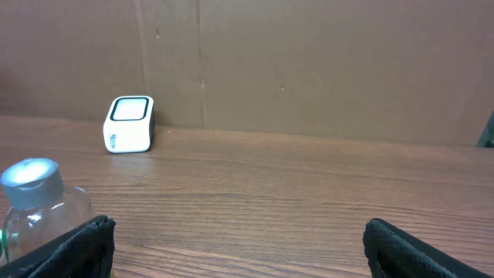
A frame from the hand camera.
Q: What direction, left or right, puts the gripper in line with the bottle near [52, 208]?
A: left
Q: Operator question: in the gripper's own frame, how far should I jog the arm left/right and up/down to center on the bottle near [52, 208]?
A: left by 139 millimetres, down by 49 millimetres
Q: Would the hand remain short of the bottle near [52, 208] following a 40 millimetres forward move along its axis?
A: yes
